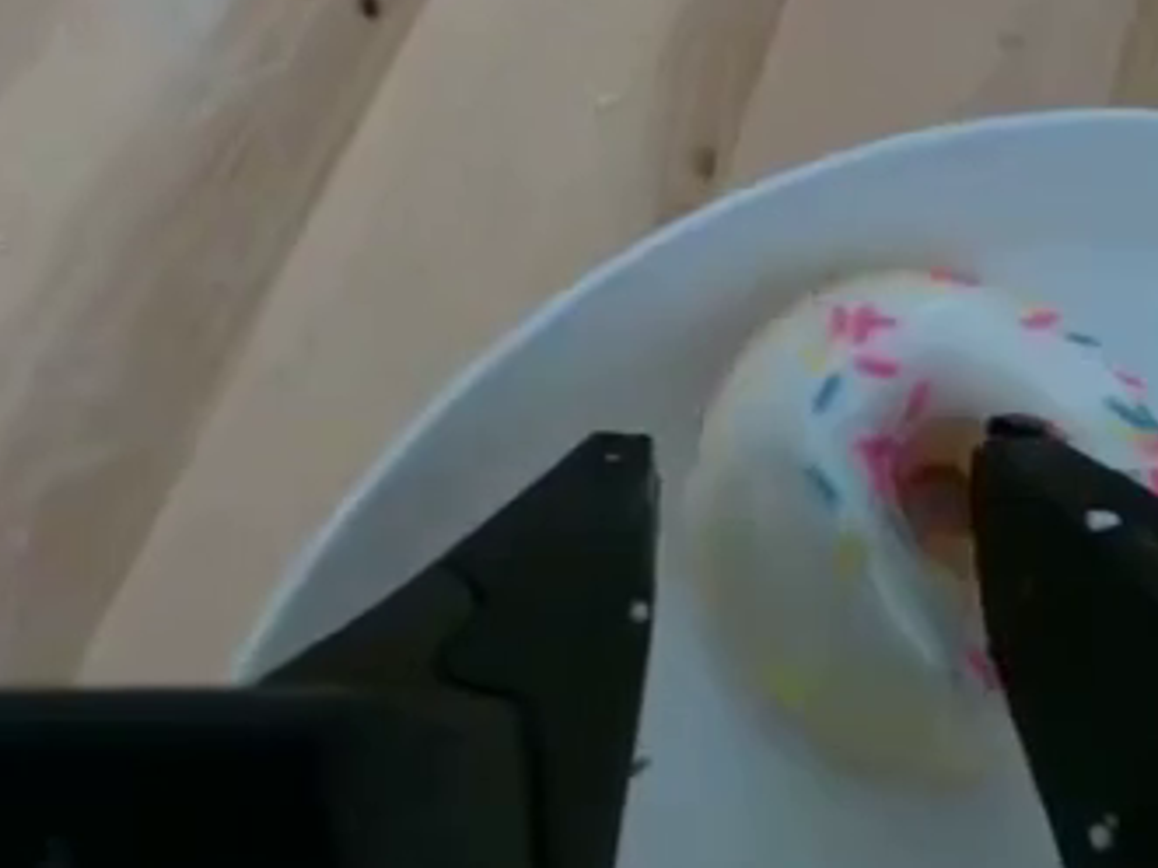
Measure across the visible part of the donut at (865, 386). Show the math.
Real size ≈ 4.5 cm
Edge pixels: (766, 701), (1037, 305)
Size in pixels = √((1037 - 766)² + (701 - 305)²) = 480 px
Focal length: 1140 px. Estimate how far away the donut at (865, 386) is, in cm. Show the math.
Distance = focal length · real size / size in pixels = 1140 · 4.5 / 480 = 10.7 cm
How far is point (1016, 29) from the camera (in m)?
0.145
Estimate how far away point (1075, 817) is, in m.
0.084
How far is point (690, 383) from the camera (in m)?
0.110
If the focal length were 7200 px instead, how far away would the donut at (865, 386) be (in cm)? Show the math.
Distance = focal length · real size / size in pixels = 7200 · 4.5 / 480 = 67.5 cm
